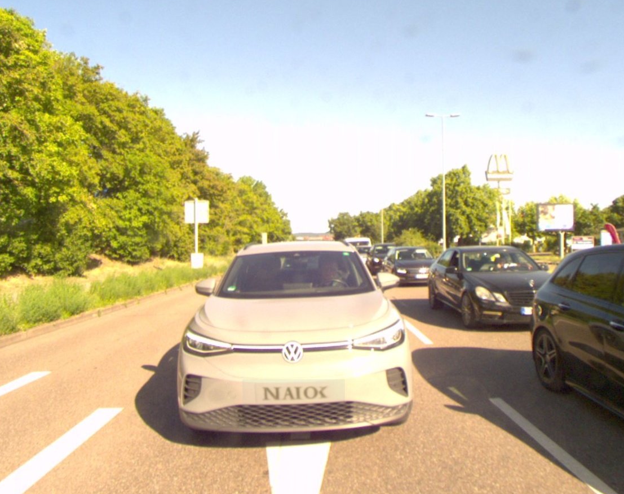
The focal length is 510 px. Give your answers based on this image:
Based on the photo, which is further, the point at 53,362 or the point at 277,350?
the point at 53,362

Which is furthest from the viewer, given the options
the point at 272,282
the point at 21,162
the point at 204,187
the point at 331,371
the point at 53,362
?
the point at 204,187

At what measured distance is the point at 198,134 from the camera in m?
45.9

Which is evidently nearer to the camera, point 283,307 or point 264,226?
point 283,307

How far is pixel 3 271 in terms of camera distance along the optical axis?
17171 mm

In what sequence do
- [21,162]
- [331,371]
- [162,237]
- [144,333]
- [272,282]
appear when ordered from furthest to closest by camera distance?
1. [162,237]
2. [21,162]
3. [144,333]
4. [272,282]
5. [331,371]

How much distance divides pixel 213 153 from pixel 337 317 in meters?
44.9

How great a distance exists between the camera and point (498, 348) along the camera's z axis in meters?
8.11

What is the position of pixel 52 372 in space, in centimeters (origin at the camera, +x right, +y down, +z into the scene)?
(-378, 182, 746)

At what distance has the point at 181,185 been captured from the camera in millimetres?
39468

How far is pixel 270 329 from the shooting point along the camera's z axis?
410 cm

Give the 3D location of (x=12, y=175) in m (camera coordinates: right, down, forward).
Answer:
(-8.48, -2.01, 14.55)

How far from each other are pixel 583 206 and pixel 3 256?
64840 millimetres

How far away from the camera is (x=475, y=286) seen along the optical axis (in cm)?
924

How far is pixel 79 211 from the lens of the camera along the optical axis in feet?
67.6

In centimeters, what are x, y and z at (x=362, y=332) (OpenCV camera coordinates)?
(39, 67, 400)

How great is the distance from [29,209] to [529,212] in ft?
243

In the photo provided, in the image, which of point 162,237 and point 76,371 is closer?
point 76,371

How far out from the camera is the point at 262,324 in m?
4.29

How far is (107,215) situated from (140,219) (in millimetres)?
6630

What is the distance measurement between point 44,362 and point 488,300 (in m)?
7.31

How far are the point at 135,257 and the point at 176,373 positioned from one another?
28.4 m

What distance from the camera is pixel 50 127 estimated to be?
1676cm
